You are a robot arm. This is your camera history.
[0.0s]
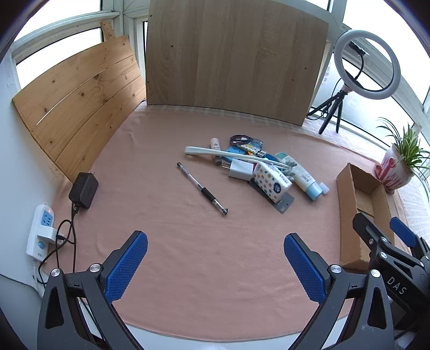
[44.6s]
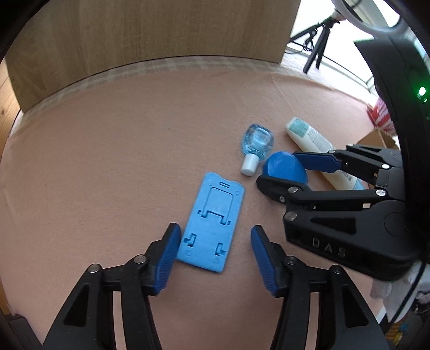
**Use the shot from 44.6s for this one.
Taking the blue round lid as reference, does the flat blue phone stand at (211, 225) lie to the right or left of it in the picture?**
Left

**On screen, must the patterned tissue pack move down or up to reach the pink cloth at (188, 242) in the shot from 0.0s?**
Down

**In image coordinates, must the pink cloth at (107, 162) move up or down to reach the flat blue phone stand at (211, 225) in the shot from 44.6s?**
Down

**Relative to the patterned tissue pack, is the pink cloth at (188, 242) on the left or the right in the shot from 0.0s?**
Left

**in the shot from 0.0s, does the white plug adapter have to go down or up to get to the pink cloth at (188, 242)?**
Down

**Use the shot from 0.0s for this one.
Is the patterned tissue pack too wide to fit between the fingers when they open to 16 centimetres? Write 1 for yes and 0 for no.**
0

